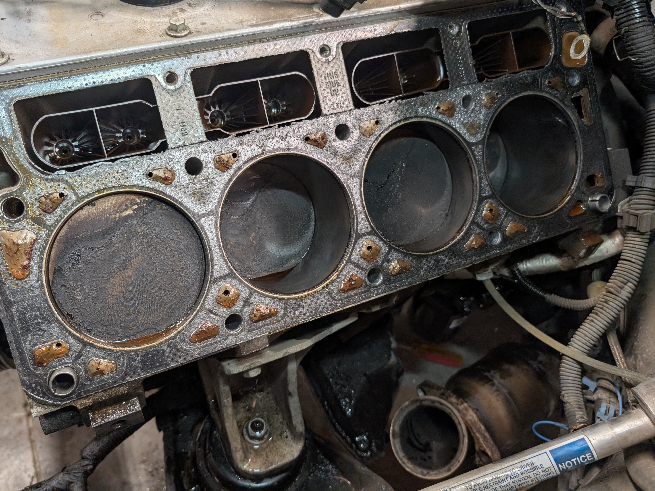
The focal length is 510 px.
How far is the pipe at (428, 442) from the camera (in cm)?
51.8
